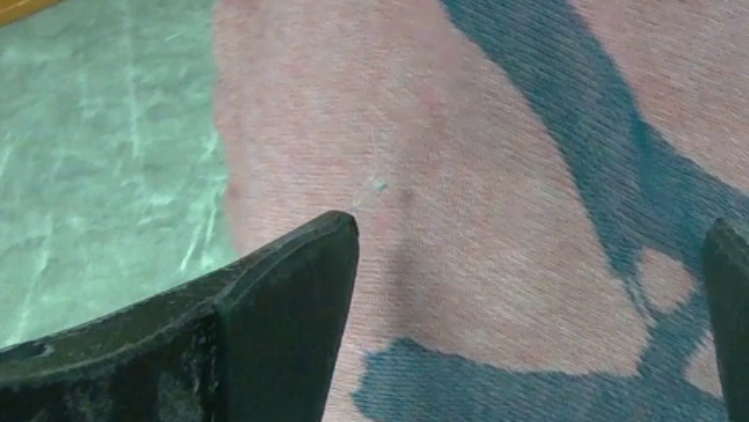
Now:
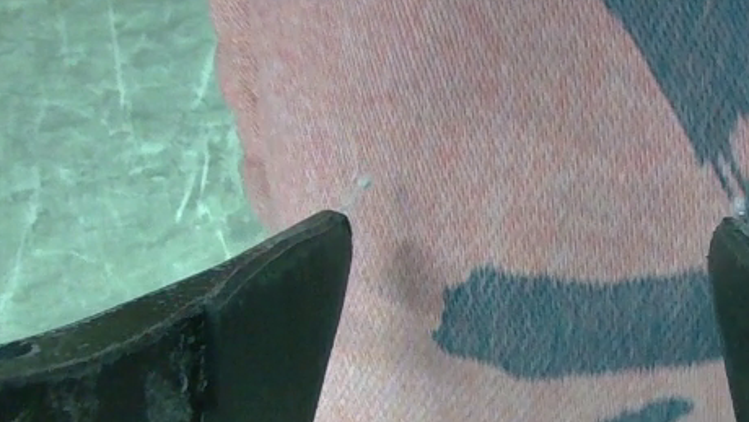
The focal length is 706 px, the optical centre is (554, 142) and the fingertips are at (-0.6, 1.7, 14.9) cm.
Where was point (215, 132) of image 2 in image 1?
[222, 186]
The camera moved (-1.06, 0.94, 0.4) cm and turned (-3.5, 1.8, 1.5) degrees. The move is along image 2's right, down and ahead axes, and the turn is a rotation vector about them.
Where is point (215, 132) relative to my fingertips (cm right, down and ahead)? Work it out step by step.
Match in image 1: (222, 186)
Lens distortion: small
With the camera's turn undone = (222, 186) rotated by (3.5, -1.8, -1.5) degrees = (196, 152)
Disparity in y = 152 - 132 = 20 px
Pixels from centre = 152 - 142 = 10 px
Depth = (focal length * move down - pixels from centre * move ahead) / disparity = (706 * 0.94 - 10 * 0.4) / 20 = (663.64 - 4) / 20 = 659.64 / 20 = 33.0 cm
Right of the camera ~ -16.0 cm
Down from the camera ~ -0.5 cm
From the fingertips = (right, down, depth) - fingertips = (-16.0, -0.5, 33.0) - (-0.6, 1.7, 14.9) = (-15.4, -2.2, 18.1) cm
Between the fingers? no
